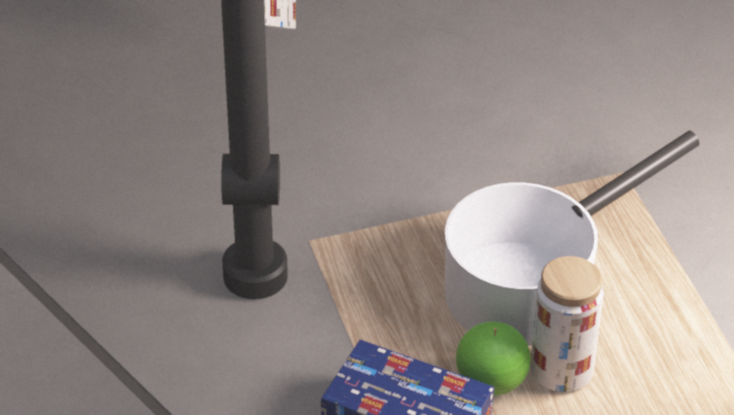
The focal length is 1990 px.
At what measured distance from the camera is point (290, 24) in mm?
2460

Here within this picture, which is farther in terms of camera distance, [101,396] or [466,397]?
[101,396]

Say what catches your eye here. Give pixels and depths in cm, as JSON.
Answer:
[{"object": "pot", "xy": [527, 239], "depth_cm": 233.6}]

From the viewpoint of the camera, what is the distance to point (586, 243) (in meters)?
2.263

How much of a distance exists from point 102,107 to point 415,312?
0.529m

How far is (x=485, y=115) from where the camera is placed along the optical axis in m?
2.514

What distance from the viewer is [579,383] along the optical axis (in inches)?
85.32

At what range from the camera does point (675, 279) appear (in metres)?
2.304

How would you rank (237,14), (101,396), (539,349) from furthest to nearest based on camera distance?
(101,396) → (539,349) → (237,14)

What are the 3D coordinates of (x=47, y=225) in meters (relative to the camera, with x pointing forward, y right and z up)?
(2.365, -0.380, -0.021)

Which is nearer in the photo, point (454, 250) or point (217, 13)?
point (454, 250)

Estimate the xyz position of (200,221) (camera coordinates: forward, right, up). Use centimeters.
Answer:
(237.1, -19.9, -1.7)

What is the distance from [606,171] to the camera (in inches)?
96.02

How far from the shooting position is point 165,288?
2.290 meters

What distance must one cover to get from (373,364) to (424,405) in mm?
79

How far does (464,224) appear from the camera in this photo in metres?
2.285

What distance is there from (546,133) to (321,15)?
37.2 centimetres

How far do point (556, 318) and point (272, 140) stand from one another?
0.535m
